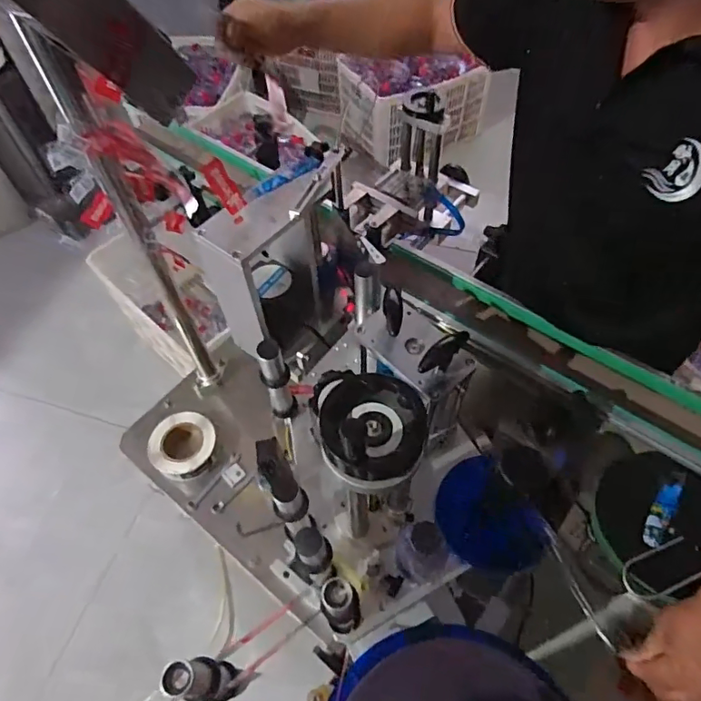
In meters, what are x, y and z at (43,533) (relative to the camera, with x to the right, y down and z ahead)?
(-0.918, 0.547, 1.533)

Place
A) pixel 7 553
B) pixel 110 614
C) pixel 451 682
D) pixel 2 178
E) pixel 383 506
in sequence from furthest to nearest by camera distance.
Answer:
pixel 2 178 → pixel 7 553 → pixel 110 614 → pixel 383 506 → pixel 451 682

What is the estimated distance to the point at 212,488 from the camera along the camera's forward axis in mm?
979

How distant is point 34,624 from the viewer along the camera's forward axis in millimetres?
1462

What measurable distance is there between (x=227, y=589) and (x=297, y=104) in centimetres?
207.5

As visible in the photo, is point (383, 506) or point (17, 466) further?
point (17, 466)

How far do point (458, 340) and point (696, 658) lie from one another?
1.222 ft

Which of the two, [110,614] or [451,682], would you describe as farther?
[110,614]

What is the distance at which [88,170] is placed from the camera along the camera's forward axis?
65.8 cm

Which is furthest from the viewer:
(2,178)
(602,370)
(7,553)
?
(2,178)

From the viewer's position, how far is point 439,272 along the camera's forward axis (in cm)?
86.7

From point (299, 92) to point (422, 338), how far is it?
2125mm

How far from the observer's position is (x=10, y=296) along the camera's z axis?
1778 millimetres

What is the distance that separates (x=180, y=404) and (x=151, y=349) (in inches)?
38.62

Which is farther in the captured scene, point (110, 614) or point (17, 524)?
point (17, 524)

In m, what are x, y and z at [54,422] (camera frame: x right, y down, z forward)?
(-0.980, 0.239, 1.697)

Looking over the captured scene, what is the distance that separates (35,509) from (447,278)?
1.457 m

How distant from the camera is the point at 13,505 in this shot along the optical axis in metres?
1.577

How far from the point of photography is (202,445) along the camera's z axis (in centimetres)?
99.2

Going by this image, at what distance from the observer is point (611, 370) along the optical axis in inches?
30.06

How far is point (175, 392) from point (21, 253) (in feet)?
3.639

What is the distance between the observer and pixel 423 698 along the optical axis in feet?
1.730

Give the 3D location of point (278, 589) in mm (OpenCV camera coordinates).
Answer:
(-125, 413, 887)
